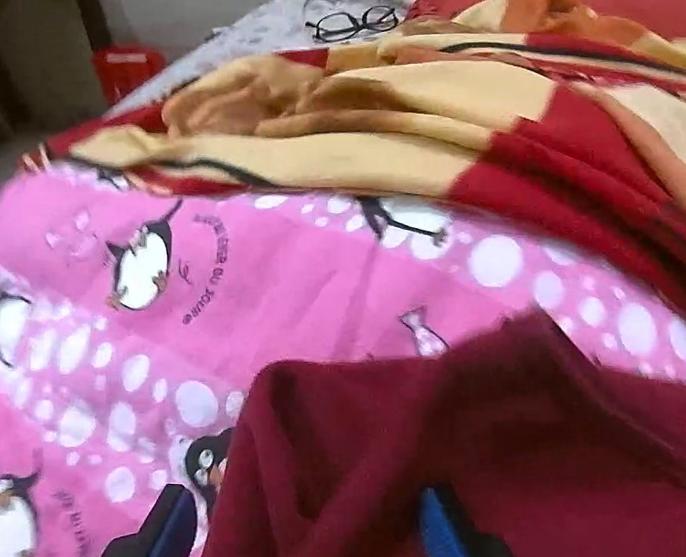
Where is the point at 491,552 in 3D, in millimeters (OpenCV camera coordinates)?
(31, 52, 78)

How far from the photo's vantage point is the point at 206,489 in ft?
0.496

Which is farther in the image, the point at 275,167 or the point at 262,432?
the point at 275,167

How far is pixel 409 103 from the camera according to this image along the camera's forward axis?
8.35 inches

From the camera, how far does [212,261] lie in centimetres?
18.3

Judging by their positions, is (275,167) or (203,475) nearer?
(203,475)

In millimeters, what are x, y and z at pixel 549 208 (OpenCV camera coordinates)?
(80, -30, 170)

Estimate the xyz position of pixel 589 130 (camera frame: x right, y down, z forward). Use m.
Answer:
(0.115, -0.075, 0.192)

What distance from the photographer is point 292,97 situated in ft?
0.901

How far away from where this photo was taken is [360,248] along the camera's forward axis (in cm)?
17.8

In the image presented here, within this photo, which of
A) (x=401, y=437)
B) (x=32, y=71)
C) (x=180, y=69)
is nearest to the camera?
(x=401, y=437)

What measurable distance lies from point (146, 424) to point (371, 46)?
34.9 centimetres

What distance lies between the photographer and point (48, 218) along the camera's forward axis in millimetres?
233

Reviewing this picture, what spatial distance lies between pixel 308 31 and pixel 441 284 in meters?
0.530

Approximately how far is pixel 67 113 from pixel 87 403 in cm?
188.5

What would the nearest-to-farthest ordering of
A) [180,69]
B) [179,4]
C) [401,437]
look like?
1. [401,437]
2. [180,69]
3. [179,4]

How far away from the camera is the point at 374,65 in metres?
0.367

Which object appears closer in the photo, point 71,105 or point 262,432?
point 262,432

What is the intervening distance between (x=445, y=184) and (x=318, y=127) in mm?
70

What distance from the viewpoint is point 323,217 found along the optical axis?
188 millimetres

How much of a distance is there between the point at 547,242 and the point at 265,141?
0.135 m

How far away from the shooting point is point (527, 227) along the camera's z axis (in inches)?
6.89

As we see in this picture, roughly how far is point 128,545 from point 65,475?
4.45 inches
